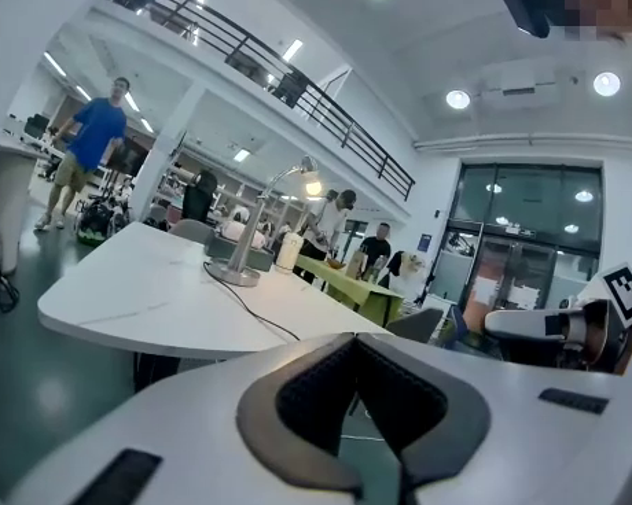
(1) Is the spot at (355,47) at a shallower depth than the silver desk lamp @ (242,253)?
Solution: no
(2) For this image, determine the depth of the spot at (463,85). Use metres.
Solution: The depth is 3.005m.
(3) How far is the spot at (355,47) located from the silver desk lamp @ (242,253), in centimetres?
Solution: They're about 517.0cm apart.
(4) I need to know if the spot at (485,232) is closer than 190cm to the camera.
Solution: no
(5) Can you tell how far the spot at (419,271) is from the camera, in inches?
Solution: 170.1in.
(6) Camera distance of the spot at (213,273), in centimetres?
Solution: Estimated at 52.9cm.
